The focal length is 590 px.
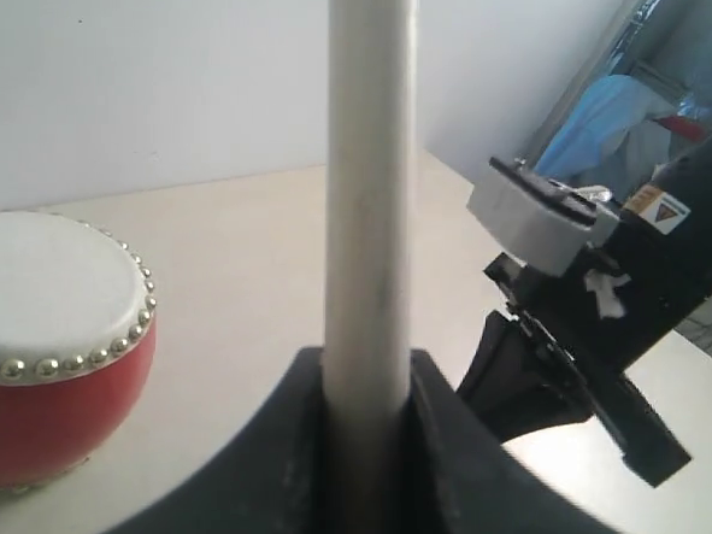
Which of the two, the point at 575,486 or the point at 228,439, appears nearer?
the point at 228,439

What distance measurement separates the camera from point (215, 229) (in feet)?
1.904

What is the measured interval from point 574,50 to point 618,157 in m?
0.517

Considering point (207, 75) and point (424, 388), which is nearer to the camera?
point (424, 388)

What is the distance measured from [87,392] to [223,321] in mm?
201

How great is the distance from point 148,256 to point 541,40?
771 millimetres

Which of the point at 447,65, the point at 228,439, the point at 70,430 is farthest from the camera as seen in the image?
the point at 447,65

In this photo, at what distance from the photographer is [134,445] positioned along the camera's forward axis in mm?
377

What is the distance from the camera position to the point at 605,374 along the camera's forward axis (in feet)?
0.877

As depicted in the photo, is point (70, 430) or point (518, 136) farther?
point (518, 136)

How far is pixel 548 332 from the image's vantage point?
28.0cm

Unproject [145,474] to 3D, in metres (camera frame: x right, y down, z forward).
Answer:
(-0.125, 0.123, 0.366)

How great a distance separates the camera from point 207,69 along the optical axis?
0.536 meters

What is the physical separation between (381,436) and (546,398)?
0.210 meters

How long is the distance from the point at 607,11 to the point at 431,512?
1230 millimetres

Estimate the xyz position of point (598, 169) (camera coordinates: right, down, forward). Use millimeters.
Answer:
(647, -261, 1572)

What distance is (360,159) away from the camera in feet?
0.275

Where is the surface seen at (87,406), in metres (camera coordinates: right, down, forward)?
(-0.130, 0.067, 0.296)

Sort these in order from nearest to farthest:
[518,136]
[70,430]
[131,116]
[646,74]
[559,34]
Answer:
[70,430] < [131,116] < [559,34] < [518,136] < [646,74]

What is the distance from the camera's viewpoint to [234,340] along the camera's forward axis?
478mm

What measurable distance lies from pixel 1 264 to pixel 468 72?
738mm

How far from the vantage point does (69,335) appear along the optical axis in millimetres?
285

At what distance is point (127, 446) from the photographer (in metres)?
0.374
